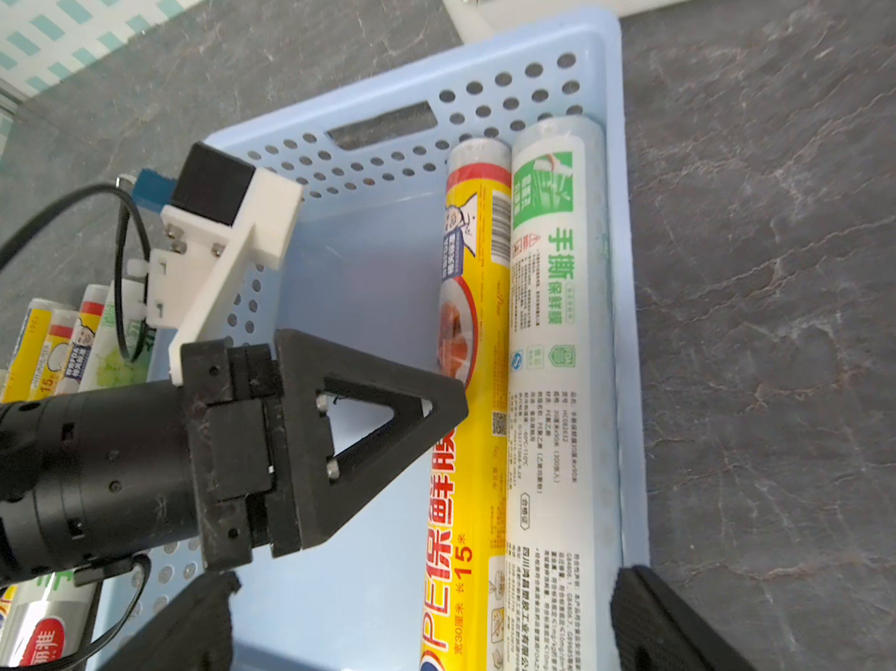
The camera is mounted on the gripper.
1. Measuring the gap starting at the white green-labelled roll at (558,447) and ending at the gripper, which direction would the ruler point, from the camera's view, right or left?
Left.
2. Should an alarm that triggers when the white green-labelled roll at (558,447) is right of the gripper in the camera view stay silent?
No.
